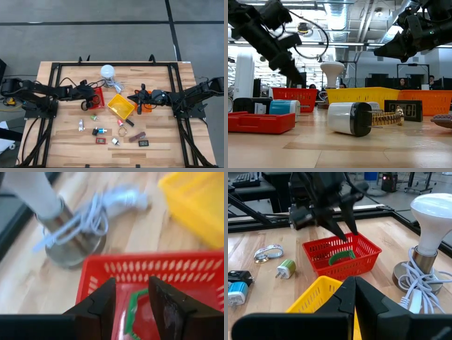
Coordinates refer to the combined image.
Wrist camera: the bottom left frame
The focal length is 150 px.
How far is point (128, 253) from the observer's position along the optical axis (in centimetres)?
21.9

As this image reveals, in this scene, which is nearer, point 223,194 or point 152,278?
point 152,278

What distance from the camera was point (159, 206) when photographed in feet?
0.80

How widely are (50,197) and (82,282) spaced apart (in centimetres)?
10.2

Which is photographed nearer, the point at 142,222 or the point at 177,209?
the point at 177,209

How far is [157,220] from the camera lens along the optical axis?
9.13 inches

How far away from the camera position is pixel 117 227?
0.811 ft

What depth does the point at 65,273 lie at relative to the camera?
0.23 metres

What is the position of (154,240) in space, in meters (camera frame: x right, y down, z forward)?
(0.062, -0.023, 0.217)

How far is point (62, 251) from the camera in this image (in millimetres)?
233

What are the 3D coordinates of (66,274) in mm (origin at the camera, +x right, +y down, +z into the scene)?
(-69, 28, 232)

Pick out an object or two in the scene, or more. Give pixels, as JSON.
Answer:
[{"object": "green ring", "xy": [132, 311]}]

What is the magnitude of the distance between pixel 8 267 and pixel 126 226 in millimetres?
221

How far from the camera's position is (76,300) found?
0.470ft

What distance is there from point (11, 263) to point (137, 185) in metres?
0.27

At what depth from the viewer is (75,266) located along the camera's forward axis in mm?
223

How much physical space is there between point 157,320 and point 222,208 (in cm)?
20.8

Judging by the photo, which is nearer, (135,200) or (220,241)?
(220,241)
